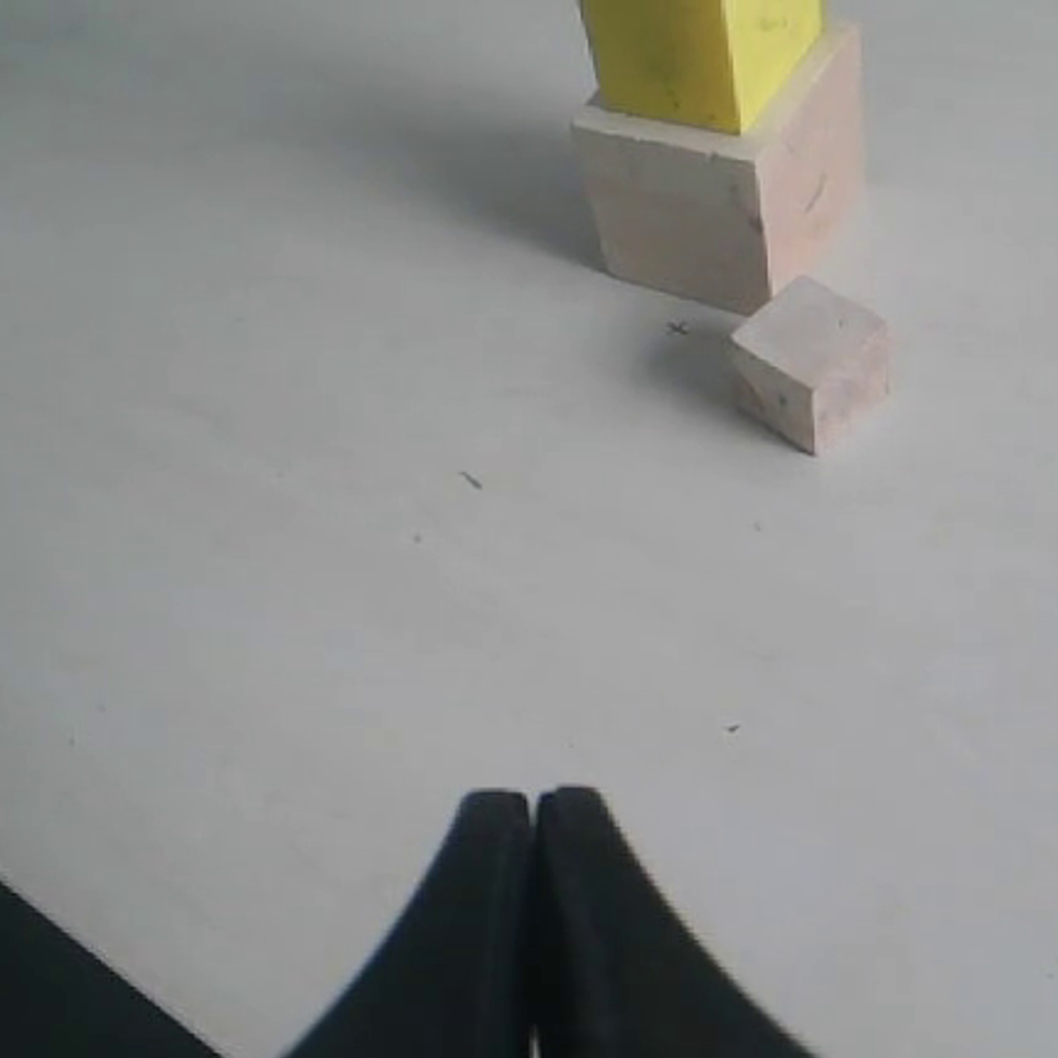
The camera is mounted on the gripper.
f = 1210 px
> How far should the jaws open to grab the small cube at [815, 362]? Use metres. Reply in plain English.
I'd estimate 0.054 m.
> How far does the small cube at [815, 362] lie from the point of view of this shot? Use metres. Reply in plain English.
It's 0.418 m away.
